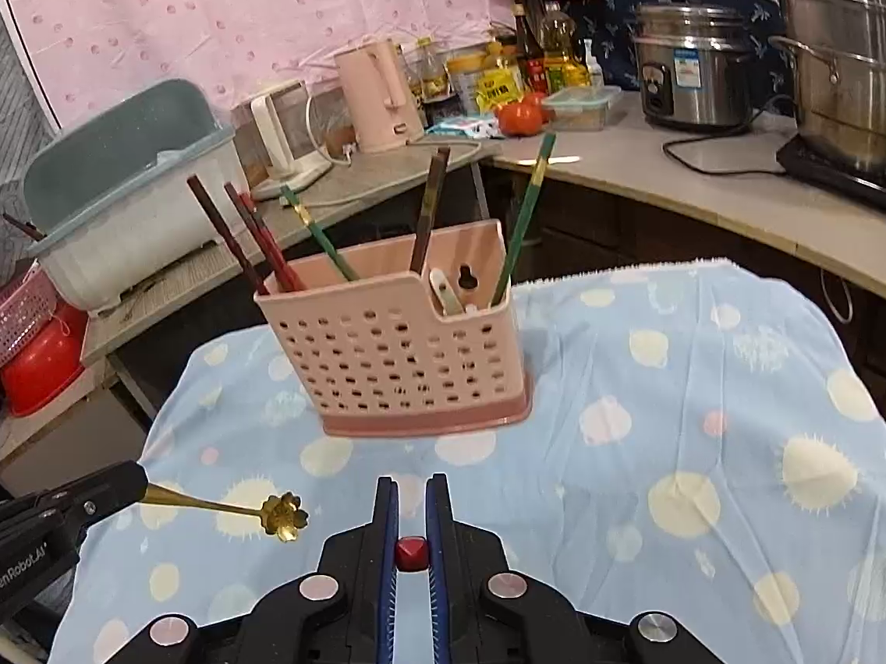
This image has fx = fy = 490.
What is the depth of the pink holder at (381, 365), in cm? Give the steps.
Real span ≈ 16.0 cm
Opposite edges: (374, 241), (411, 436)
Apparent span = √((411 − 374)² + (436 − 241)²) = 198 px
Depth = focal length × real span ÷ apparent span = 490 × 16.0 ÷ 198 = 39.6 cm
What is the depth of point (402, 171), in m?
0.797
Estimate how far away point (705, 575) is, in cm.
23.5
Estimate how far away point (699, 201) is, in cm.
52.8
